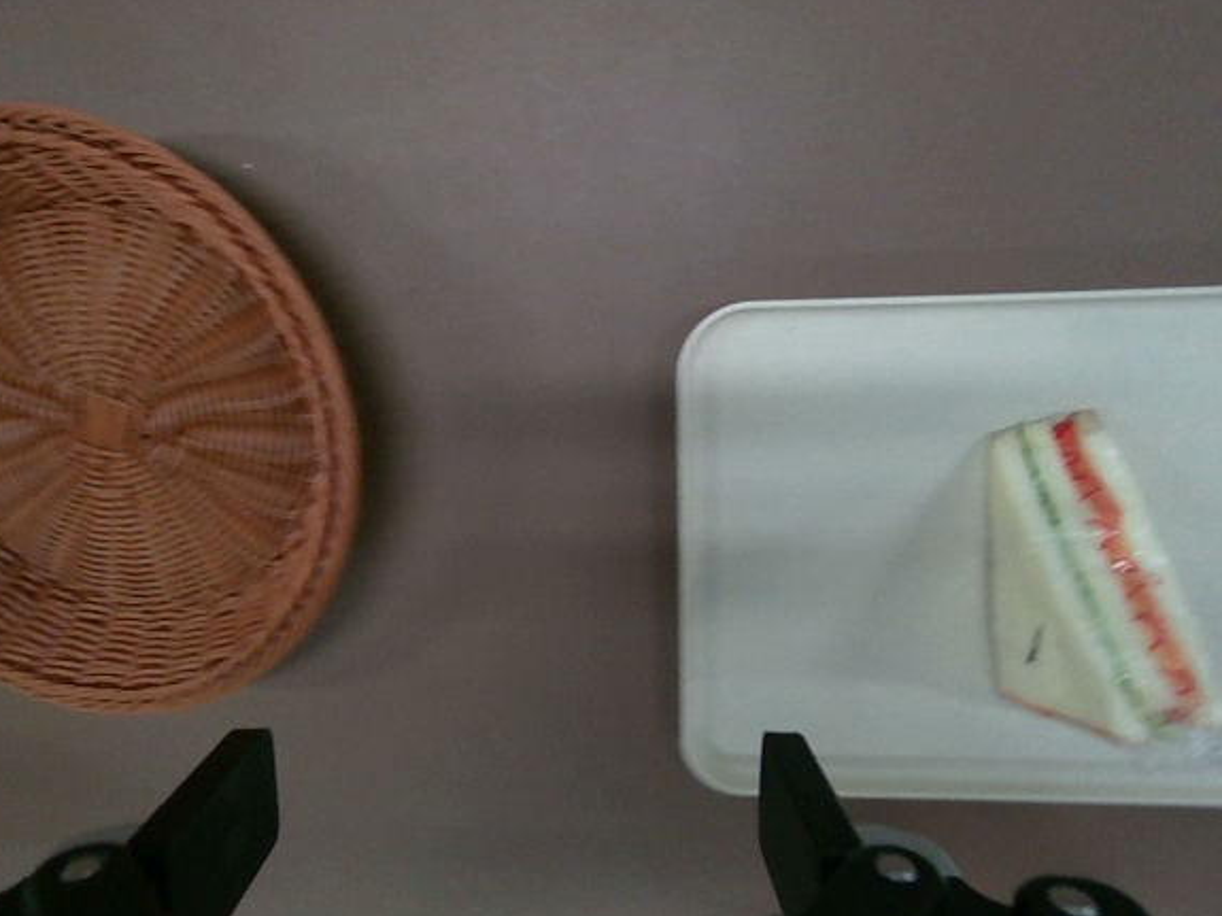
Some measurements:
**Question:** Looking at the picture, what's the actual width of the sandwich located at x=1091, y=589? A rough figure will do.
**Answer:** 9cm

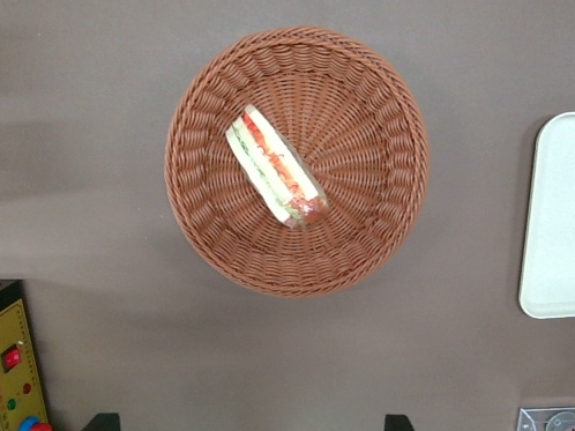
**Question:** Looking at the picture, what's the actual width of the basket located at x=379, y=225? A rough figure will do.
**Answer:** 29cm

